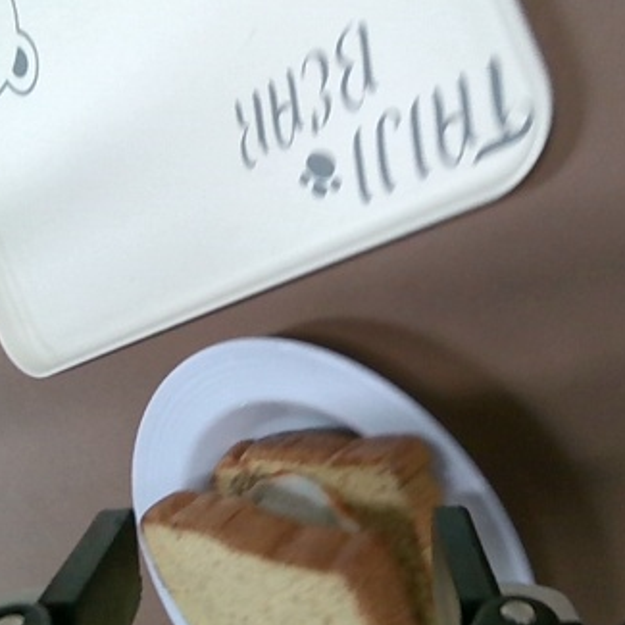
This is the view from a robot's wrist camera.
Tell me how far into the scene the bread at (300,606) sits, measured from the camera. Round it. Reply in plain English.
Estimated at 27 cm.
The plate at (245,387) sideways from the fingers: how far? Round it. Reply in plain English.
I'd say 3 cm left.
Range to the plate at (245,387)? Round it. Reply in plain English.
Its depth is about 34 cm.
